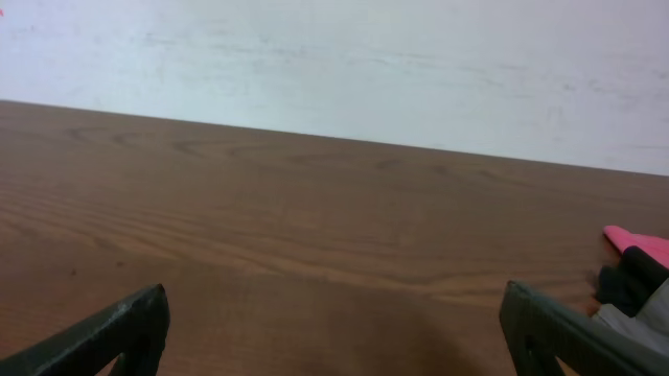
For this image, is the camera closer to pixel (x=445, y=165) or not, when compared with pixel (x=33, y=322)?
No
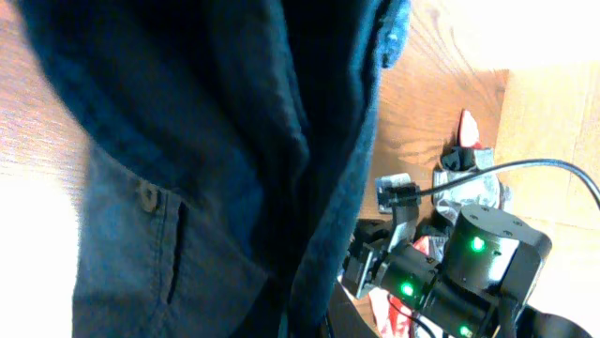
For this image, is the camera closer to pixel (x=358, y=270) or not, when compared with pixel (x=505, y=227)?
No
